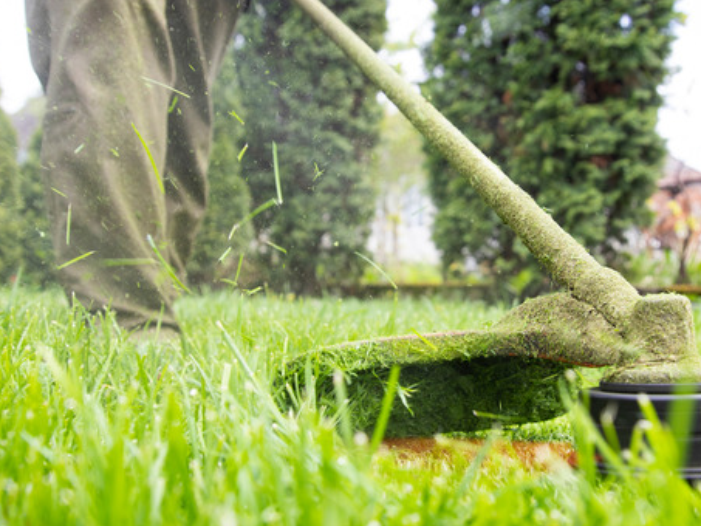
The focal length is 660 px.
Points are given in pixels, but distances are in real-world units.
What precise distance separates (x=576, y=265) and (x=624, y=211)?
3.94 m

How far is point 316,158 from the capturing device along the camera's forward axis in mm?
5923

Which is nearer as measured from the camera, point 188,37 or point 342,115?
point 188,37

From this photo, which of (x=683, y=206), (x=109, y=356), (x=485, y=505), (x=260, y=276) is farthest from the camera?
(x=683, y=206)

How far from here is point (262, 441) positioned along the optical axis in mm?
773

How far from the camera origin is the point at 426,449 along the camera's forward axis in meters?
1.32

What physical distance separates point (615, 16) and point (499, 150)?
130 centimetres

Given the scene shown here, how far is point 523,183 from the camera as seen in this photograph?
15.6 ft

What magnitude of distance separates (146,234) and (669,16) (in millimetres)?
4124

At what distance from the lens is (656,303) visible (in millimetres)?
1004

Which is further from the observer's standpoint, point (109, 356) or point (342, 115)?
point (342, 115)

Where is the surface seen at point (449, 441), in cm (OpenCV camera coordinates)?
(19, 34, 124)

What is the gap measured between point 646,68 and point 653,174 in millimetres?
787

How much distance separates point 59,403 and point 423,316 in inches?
74.7

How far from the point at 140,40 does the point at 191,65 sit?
331mm

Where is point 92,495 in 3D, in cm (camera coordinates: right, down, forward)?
(-25, 23, 69)

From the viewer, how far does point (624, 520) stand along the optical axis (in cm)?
54

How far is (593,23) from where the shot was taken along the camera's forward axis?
4.48 m

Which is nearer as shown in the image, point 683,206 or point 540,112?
point 540,112

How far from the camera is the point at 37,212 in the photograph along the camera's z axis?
7.16 meters

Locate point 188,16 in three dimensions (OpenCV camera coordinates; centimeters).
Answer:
(-50, -77, 209)

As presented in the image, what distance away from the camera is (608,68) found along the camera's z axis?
460cm

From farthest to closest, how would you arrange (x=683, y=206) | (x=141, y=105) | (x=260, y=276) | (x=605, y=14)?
(x=683, y=206)
(x=260, y=276)
(x=605, y=14)
(x=141, y=105)
